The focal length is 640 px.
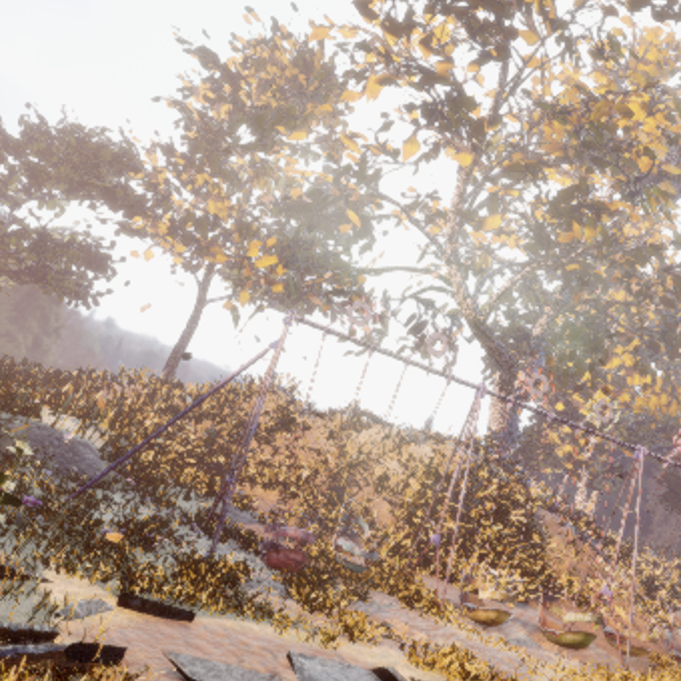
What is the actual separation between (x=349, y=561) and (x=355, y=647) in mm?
6336

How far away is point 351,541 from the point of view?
19783 mm

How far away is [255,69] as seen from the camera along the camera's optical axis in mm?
49185

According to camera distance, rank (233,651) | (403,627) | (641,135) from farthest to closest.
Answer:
1. (641,135)
2. (403,627)
3. (233,651)

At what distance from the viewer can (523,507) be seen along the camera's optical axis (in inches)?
1058

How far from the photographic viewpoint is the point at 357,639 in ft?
40.0

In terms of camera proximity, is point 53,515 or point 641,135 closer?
point 53,515

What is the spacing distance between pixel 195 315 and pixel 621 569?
37.4 metres

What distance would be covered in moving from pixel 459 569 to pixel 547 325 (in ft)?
65.1

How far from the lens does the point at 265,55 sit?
168 ft

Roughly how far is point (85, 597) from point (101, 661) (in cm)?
273

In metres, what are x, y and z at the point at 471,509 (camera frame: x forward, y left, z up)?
(24.78, -5.20, -6.55)

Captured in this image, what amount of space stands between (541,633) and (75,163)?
140 feet

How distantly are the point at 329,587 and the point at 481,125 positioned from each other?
782 inches

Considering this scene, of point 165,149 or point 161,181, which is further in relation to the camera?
point 165,149

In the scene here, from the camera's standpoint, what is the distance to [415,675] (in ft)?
36.7

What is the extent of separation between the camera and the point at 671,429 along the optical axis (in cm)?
5922

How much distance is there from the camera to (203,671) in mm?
8517

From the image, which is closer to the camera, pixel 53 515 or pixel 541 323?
pixel 53 515

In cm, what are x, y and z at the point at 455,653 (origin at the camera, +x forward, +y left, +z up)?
(1211, -222, -588)

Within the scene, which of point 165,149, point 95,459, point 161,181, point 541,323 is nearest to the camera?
point 95,459

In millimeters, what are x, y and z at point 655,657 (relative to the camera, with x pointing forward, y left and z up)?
(20360, -10323, -10293)

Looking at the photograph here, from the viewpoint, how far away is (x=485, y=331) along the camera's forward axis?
101ft
